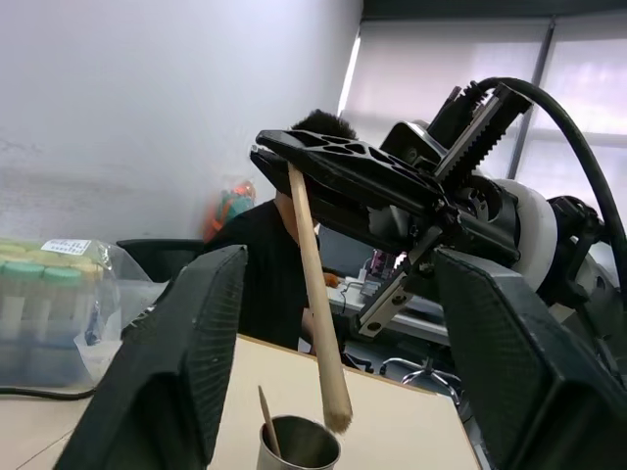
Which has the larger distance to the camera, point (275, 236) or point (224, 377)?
Point (275, 236)
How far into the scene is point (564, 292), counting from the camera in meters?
0.170 m
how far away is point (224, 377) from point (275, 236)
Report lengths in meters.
0.858 m
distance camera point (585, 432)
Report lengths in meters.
0.065 m
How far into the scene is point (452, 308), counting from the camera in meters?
0.092 m
